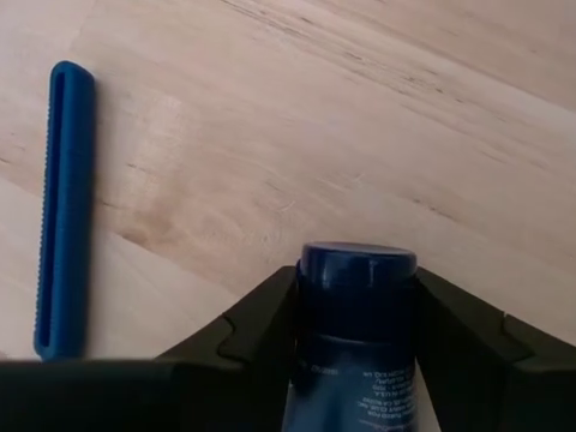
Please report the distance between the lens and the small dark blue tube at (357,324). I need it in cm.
roughly 8.5 centimeters

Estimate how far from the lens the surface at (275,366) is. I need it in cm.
roughly 7.6 centimeters

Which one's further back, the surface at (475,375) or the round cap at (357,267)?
the round cap at (357,267)

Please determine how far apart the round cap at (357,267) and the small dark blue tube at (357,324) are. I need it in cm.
roughly 1.3 centimeters

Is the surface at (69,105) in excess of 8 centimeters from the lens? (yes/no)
yes

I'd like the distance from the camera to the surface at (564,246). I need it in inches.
roughly 4.2 inches

